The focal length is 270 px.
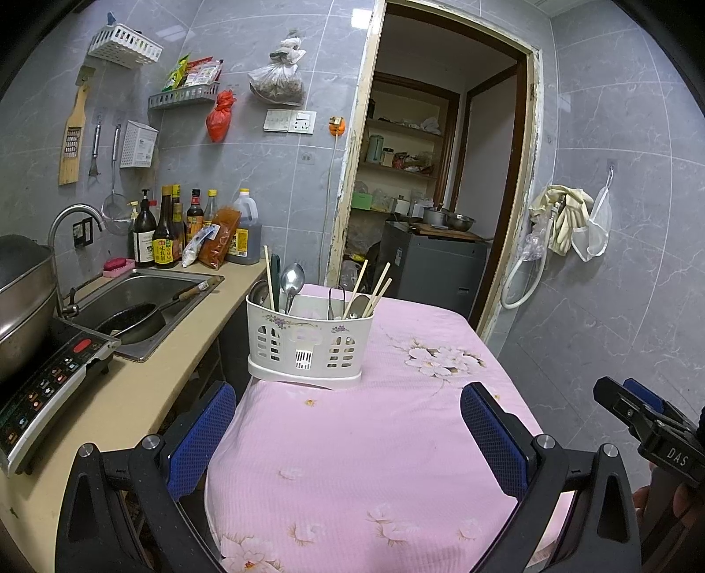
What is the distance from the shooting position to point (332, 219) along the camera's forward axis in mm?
920

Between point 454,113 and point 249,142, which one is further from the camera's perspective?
point 454,113

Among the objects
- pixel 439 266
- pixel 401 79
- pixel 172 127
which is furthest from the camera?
pixel 401 79

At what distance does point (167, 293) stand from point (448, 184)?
83.08 inches

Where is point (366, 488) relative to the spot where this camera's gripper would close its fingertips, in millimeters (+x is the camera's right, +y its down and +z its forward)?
(21, 171, 128)

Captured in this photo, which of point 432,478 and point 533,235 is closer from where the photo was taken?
point 432,478

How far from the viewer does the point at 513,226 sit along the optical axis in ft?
3.142

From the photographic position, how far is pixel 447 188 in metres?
1.974

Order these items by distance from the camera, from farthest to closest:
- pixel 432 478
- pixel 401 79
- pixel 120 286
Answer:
pixel 401 79 → pixel 120 286 → pixel 432 478

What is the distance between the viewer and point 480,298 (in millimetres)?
1189

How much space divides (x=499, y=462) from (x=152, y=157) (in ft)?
3.864

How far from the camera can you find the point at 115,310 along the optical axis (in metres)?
0.562

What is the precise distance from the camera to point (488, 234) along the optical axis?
142.9cm

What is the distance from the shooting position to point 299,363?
0.397 metres

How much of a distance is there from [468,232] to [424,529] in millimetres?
1553

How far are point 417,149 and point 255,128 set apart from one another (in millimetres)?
1721

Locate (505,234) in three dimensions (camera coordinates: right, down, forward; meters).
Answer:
(0.685, -0.320, 1.012)

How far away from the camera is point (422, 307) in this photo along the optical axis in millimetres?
740

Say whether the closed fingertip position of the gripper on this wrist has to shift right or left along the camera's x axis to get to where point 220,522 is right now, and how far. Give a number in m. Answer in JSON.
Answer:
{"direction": "left", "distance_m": 0.127}

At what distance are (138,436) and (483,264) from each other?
1.644 metres

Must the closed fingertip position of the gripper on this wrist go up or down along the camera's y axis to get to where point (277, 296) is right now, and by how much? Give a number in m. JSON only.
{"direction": "up", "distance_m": 0.052}

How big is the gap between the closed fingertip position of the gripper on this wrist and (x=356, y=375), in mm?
312

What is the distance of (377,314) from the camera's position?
67.4 cm

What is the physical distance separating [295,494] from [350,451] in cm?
9.6

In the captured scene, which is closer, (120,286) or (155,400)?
(155,400)

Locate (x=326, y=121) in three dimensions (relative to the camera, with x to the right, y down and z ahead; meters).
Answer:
(-0.075, -0.632, 0.765)

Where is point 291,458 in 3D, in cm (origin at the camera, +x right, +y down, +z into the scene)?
(-6.9, 18.1, 28.6)
